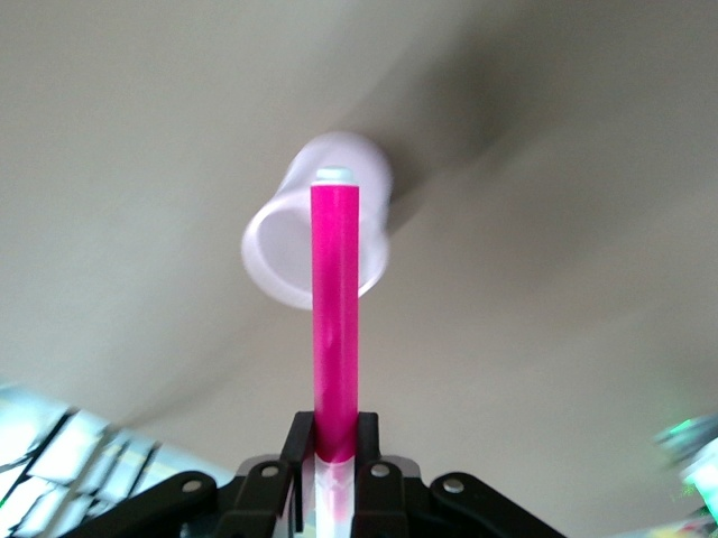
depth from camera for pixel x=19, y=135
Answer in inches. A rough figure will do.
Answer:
14 inches
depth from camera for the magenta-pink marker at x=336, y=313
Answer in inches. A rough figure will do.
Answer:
5 inches
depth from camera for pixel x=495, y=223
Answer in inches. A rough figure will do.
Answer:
14 inches
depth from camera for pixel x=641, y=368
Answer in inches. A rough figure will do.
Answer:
18 inches
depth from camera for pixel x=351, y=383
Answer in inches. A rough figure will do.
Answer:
5 inches
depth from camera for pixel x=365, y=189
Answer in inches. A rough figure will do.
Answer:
11 inches
